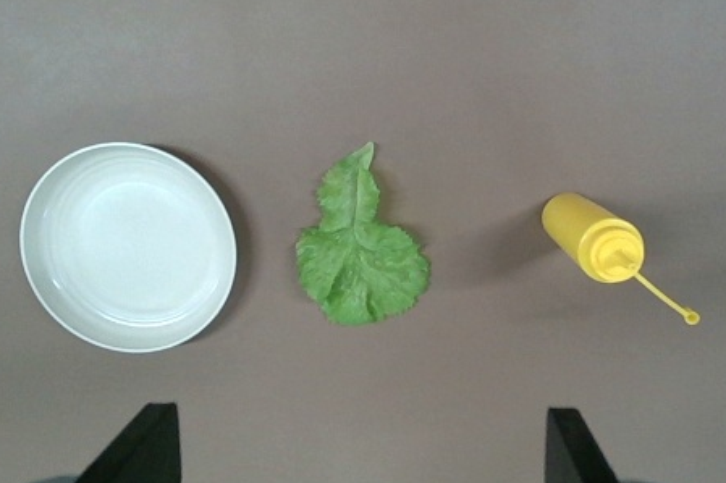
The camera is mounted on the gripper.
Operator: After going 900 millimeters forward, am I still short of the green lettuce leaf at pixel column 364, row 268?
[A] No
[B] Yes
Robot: [A]
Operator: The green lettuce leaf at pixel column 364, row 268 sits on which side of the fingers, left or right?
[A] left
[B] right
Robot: [A]
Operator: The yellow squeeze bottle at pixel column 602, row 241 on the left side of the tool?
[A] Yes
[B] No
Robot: [B]
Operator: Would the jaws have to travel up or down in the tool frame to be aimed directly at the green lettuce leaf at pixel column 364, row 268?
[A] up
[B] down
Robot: [B]
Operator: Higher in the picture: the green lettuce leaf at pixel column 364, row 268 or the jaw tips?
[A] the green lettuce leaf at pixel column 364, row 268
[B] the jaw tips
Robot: [A]
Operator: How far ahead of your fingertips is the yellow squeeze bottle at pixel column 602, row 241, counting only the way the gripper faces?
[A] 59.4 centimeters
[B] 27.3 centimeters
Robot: [B]
